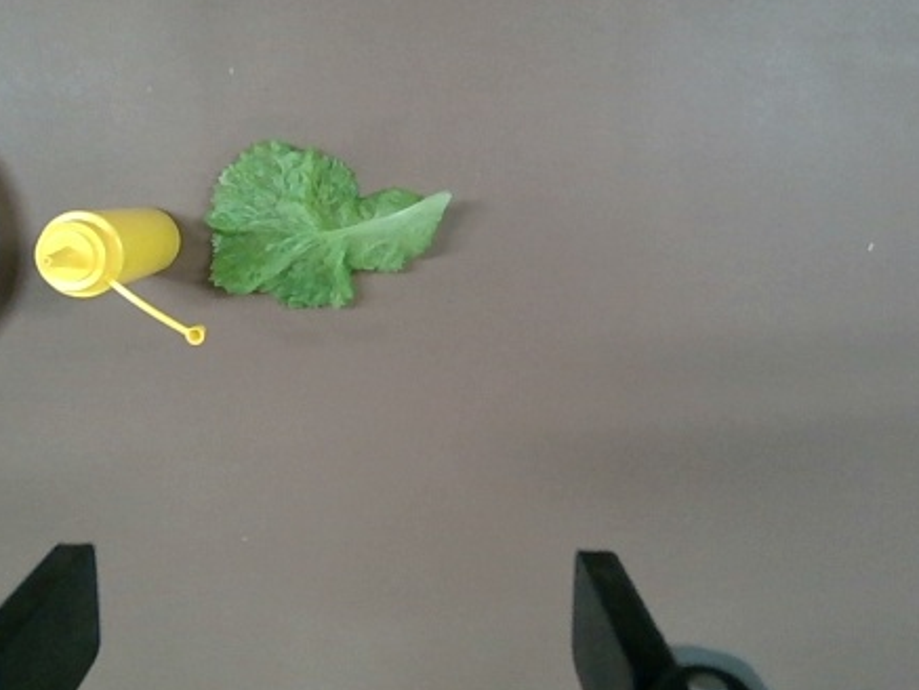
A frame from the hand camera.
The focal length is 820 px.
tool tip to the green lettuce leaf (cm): 41.4
